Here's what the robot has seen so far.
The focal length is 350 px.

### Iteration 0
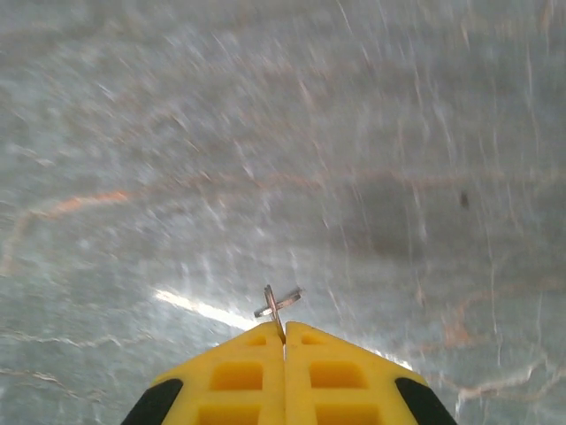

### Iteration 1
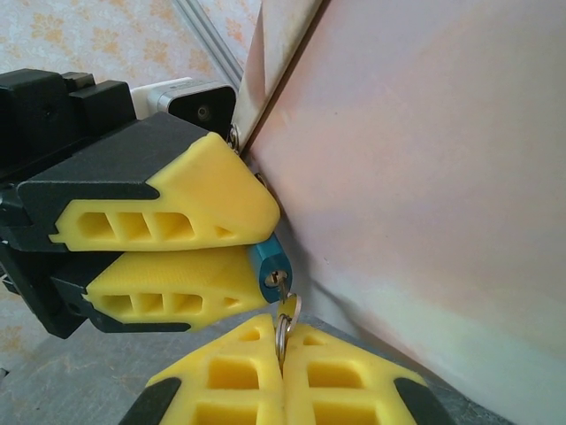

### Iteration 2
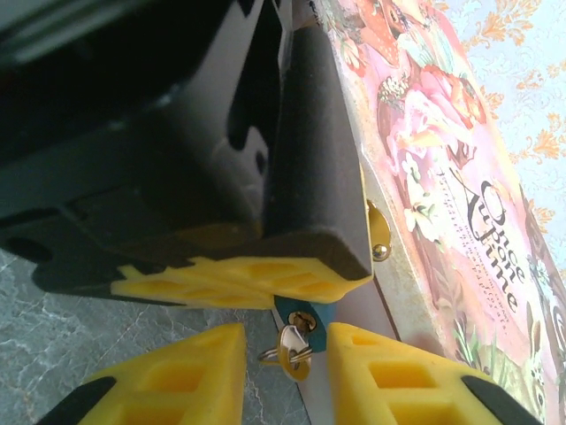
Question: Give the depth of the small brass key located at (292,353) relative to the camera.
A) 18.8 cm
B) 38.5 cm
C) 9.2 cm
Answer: C

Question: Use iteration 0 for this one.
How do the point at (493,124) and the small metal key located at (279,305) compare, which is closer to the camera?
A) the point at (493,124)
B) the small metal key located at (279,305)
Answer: A

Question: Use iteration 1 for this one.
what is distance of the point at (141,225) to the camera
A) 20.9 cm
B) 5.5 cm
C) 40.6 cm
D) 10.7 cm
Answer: D

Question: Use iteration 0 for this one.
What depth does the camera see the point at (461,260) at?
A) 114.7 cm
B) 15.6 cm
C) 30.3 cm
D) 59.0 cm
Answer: B

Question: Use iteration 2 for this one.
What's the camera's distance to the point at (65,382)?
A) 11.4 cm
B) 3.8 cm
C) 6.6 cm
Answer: A

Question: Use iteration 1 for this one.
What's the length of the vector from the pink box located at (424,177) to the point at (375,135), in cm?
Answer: 1.2 cm.

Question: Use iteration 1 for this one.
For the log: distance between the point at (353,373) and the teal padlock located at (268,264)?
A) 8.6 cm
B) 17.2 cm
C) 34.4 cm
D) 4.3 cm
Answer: D

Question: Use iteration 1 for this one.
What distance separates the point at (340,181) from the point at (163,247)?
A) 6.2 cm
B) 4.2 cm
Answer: A

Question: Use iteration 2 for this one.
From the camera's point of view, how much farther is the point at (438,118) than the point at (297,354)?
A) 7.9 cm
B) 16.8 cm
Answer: A

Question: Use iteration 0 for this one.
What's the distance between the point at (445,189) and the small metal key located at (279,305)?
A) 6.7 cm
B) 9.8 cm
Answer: B

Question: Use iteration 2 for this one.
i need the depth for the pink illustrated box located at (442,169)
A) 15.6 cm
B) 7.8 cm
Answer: A

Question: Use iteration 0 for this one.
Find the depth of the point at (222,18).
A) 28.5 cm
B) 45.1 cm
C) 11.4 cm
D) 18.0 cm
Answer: D

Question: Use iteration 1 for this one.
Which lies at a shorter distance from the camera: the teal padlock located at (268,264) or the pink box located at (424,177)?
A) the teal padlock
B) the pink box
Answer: B

